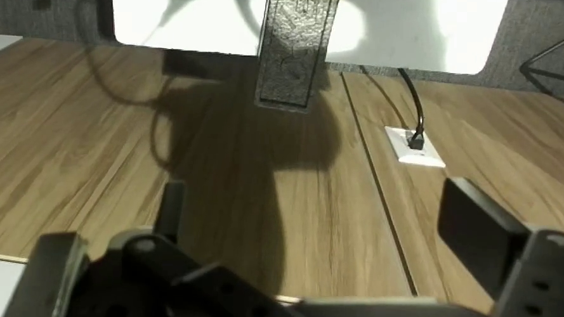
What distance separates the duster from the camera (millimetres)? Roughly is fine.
Not in the image
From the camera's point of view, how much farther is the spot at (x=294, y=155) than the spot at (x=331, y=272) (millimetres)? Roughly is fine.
265
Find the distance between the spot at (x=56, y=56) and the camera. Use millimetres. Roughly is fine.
1236
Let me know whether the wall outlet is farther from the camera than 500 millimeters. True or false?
True
